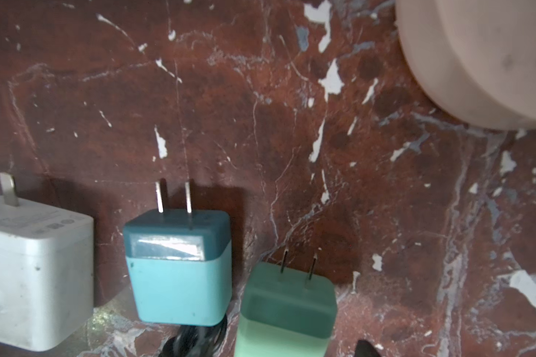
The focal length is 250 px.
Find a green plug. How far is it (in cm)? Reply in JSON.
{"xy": [288, 306], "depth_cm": 10.4}
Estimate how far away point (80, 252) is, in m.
0.124
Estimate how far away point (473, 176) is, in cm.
10.9
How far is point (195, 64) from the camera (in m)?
0.109
